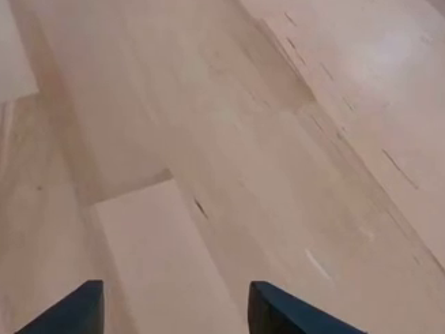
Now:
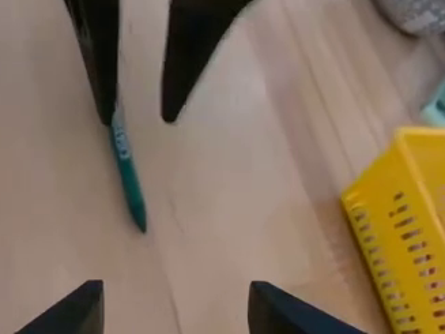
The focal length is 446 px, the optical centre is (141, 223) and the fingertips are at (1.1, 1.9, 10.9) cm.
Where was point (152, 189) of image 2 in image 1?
[372, 157]
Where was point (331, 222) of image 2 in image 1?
out of view
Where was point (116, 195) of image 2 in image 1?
[337, 170]
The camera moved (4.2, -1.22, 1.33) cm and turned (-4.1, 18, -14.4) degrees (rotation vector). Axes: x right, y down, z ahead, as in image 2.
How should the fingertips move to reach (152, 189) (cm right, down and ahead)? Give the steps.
In image 1: (372, 157)
Lens distortion: small
With the camera's turn undone = (372, 157) rotated by (4.1, -18, 14.4) degrees = (229, 170)
Parallax in x = 229 − 152 = 77 px
Pixels from centre = 229 − 141 = 88 px
Depth = (focal length × move right − pixels from centre × move ahead) / parallax = (446 × 4.2 − 88 × 1.33) / 77 = (1873.2 − 117.04) / 77 = 1756.16 / 77 = 22.8 cm
Right of the camera = (x − centre x) × depth / focal length = (152 − 141) × 22.8 / 446 = 0.6 cm
Down from the camera = (y − centre y) × depth / focal length = (189 − 223) × 22.8 / 446 = -1.7 cm
Offset = (right, down, depth) − fingertips = (0.6, -1.7, 22.8) − (1.1, 1.9, 10.9) = (-0.5, -3.6, 11.9) cm
If I closed now, would that point be between the fingertips? no
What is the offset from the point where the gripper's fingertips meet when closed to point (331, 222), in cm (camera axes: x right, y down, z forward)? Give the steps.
In image 1: out of view, so can't triangulate
Depth by eye ≈ 27.2 cm
Right of the camera = (x − centre x) × depth / focal length = (331 − 141) × 27.2 / 446 = 11.6 cm
Down from the camera = (y − centre y) × depth / focal length = (222 − 223) × 27.2 / 446 = -0.1 cm
Offset = (right, down, depth) − fingertips = (11.6, -0.1, 27.2) − (1.1, 1.9, 10.9) = (10.5, -2.0, 16.3) cm
If I closed now, would that point be between the fingertips? no
